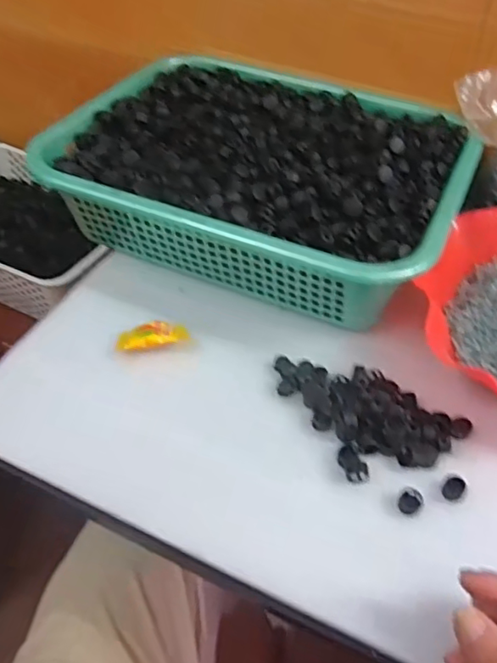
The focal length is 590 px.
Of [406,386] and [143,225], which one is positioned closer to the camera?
[406,386]

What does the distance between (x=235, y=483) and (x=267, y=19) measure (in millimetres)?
830

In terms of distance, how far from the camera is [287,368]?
1.637ft

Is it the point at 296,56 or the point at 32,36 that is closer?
the point at 296,56

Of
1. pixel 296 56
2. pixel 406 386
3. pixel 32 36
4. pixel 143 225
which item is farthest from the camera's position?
pixel 32 36

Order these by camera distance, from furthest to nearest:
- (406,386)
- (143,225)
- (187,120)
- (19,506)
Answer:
(19,506) → (187,120) → (143,225) → (406,386)

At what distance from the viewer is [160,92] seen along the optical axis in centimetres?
65.4

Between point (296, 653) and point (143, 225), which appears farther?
point (296, 653)

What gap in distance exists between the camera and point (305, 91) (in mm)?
654

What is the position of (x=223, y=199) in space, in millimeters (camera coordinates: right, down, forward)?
(-22, -117, 517)

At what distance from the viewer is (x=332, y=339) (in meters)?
0.513

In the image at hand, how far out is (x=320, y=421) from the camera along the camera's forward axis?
46.5 centimetres

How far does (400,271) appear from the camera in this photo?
0.444 meters

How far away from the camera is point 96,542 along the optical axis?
54.8cm

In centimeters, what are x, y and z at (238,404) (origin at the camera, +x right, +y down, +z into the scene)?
(-0.7, 5.8, 48.5)

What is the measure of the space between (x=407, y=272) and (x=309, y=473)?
0.167m

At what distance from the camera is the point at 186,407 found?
0.486m

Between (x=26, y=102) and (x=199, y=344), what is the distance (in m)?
1.051

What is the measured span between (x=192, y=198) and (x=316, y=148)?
0.148 meters

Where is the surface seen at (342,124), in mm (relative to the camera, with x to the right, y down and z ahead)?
(98, -216, 599)

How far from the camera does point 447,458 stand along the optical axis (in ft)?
1.439

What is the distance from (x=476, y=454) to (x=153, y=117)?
0.456m

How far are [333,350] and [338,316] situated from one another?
0.030 m
